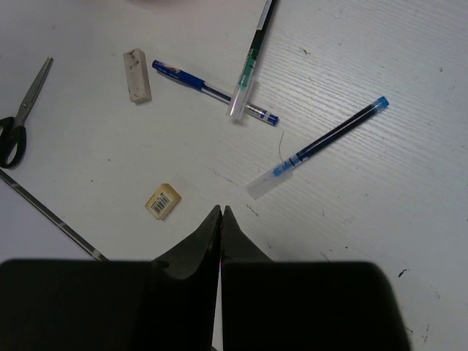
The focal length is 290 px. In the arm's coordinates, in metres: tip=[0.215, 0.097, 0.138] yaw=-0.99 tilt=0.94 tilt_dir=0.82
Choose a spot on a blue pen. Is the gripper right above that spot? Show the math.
Blue pen: at (278, 173)
Where the gripper would land: (270, 200)
Error right in the image ≈ 0.009 m
Error up in the image ≈ 0.024 m
Image right, in the arm's axes = (cos(yaw), sin(yaw)) = (cos(-0.99), sin(-0.99)) = (0.549, -0.836)
Image up, in the arm's axes = (-sin(yaw), cos(yaw)) = (0.836, 0.549)
Move = error right × image right + error up × image up = 0.009 × (0.549, -0.836) + 0.024 × (0.836, 0.549) = (0.025, 0.006) m
New position = tip + move = (0.215, 0.097) + (0.025, 0.006) = (0.240, 0.103) m
Distance to move = √(0.025² + 0.006²) = 0.026 m
Lined up (within 0.02 m)? 0.026 ≥ 0.02, so no
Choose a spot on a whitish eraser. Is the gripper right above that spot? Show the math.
Whitish eraser: at (134, 58)
Where the gripper would land: (270, 200)
Error right in the image ≈ -0.144 m
Error up in the image ≈ 0.148 m
Image right, in the arm's axes = (cos(yaw), sin(yaw)) = (cos(-0.99), sin(-0.99)) = (0.549, -0.836)
Image up, in the arm's axes = (-sin(yaw), cos(yaw)) = (0.836, 0.549)
Move = error right × image right + error up × image up = -0.144 × (0.549, -0.836) + 0.148 × (0.836, 0.549) = (0.045, 0.202) m
New position = tip + move = (0.215, 0.097) + (0.045, 0.202) = (0.260, 0.299) m
Distance to move = √(0.045² + 0.202²) = 0.207 m
Lined up (within 0.02 m)? 0.207 ≥ 0.02, so no
